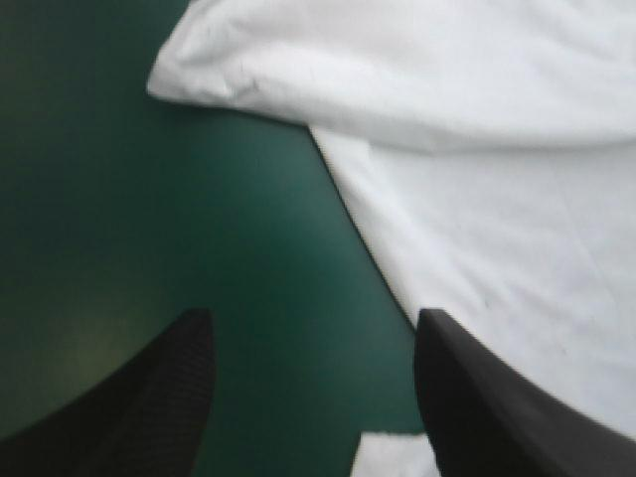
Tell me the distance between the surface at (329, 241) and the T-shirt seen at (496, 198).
0.102 meters
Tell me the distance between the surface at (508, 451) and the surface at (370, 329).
0.219 meters
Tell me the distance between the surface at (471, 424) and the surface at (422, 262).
0.207 meters
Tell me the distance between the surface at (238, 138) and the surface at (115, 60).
0.083 meters
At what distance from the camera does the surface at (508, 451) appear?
0.069 meters
